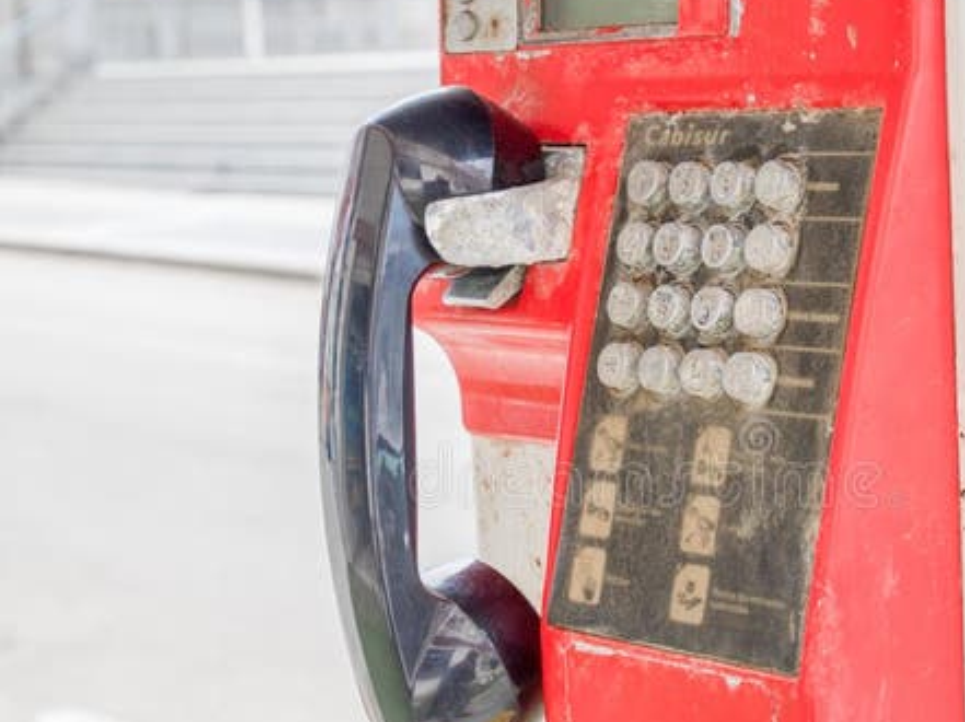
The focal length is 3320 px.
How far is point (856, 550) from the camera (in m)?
1.034
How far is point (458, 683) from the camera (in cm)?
117.7
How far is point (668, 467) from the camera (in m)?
1.068
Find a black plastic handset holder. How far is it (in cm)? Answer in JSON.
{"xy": [366, 440], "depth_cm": 117.3}
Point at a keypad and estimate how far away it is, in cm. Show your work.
Position in the image: (714, 383)
Endpoints: (666, 646), (762, 112)
Apparent size = √((762 - 666)² + (646 - 112)²) = 543 px
True size ≈ 17.3 cm
Depth = focal length × true size / apparent size = 3320 × 17.3 / 543 = 105.8 cm
